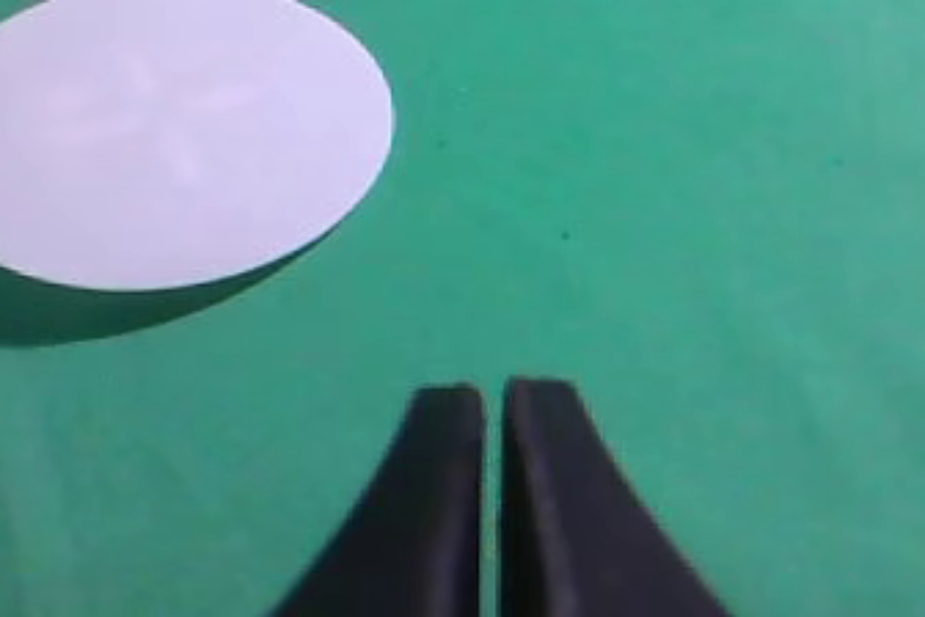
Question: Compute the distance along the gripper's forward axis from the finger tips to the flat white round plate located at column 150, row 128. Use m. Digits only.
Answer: 0.218

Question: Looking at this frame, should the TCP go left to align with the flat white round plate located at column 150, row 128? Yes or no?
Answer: Yes.

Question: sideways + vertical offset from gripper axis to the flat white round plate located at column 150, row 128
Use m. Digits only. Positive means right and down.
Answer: (-0.086, 0.050)

